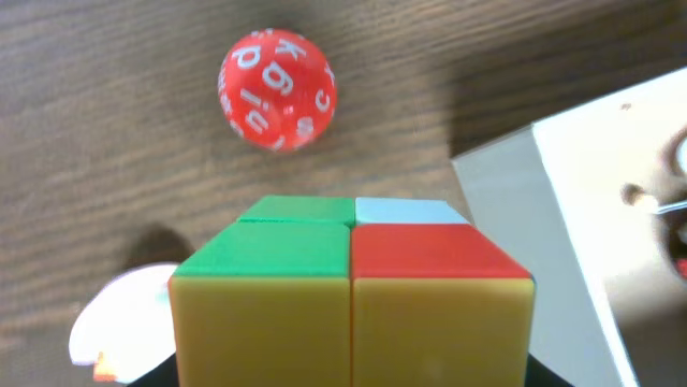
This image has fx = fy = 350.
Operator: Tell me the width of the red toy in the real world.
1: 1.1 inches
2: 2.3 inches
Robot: 2
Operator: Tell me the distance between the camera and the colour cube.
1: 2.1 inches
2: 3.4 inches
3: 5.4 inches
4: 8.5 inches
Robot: 1
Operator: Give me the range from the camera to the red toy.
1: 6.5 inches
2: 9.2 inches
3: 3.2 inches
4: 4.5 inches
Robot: 1
